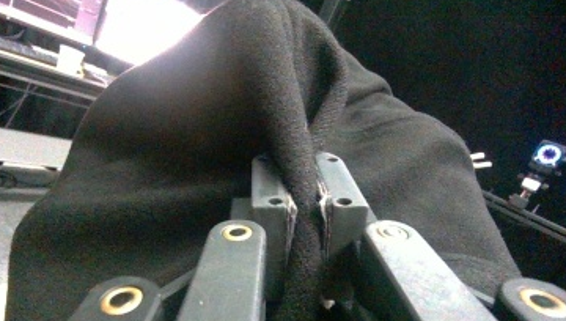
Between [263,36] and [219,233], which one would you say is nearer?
[219,233]

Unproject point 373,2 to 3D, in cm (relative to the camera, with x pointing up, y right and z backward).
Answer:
(78.5, 44.7, -173.3)

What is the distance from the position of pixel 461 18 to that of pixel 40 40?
5.661ft

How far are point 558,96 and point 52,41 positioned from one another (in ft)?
6.215

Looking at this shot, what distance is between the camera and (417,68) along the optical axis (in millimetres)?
1538

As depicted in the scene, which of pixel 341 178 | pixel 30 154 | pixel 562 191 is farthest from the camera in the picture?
pixel 30 154

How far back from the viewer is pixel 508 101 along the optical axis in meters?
1.275

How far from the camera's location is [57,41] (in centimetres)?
136.6

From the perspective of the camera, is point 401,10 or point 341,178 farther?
point 401,10

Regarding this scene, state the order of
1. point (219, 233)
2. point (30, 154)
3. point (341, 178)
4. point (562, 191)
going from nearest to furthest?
1. point (219, 233)
2. point (341, 178)
3. point (562, 191)
4. point (30, 154)

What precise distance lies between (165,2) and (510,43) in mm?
1465

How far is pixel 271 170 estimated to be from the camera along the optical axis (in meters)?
0.095

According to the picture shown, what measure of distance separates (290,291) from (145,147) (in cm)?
8.0

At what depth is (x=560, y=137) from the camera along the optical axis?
1.149 metres

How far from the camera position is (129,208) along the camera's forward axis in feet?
0.329

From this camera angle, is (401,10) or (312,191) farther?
(401,10)

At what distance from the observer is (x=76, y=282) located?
0.303 ft

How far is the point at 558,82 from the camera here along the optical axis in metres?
1.188

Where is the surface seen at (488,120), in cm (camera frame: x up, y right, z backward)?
(14.8, 75.6, -130.6)

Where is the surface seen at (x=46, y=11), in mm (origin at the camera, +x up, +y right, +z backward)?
(591, -939, -1294)

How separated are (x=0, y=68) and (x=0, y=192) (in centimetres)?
107.9

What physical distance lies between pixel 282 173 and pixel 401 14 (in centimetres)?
176.4

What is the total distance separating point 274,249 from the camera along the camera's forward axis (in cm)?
8.0
